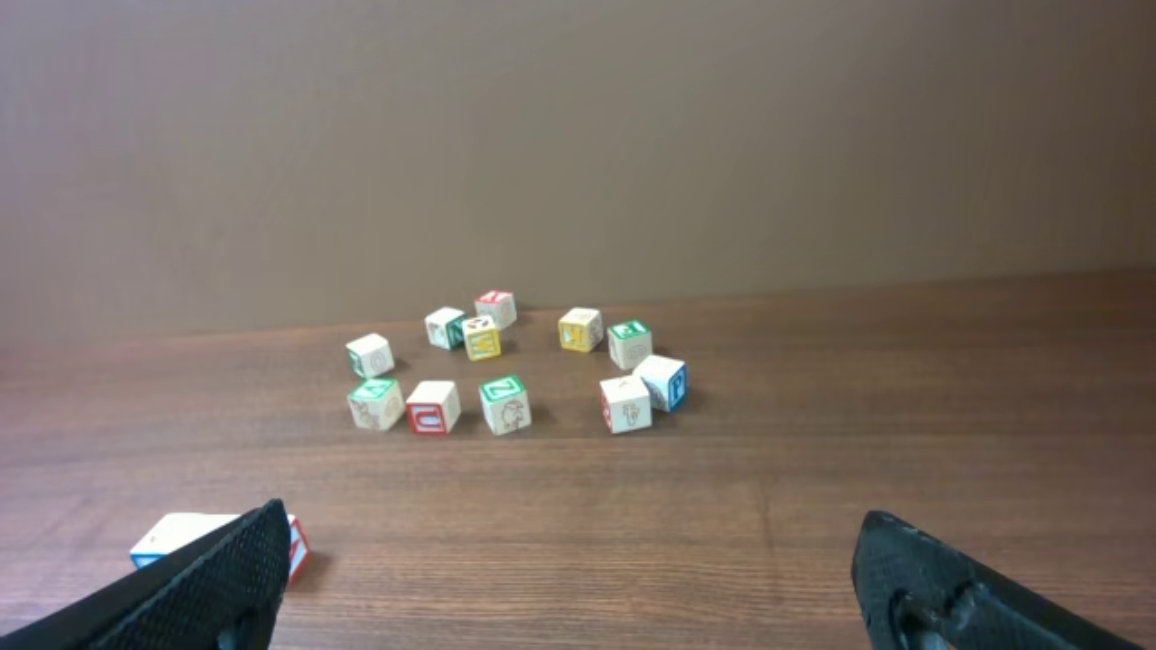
distance from the green-and-white cube at pixel [503, 390] to the football cube at pixel [624, 390] (inches)?
3.6 inches
Any idea how wide the football cube at pixel [624, 390] is (inches)?
1.3 inches
With the gripper opened to 2 inches, will the green-and-white cube at pixel [503, 390] fit between the fingers?
yes
Checking: how far is the football cube at pixel [624, 390] from my camera right now (inches)?
16.7 inches
In this picture, how far from the camera is the green-and-white cube at pixel [503, 390] (inches)?
17.4 inches
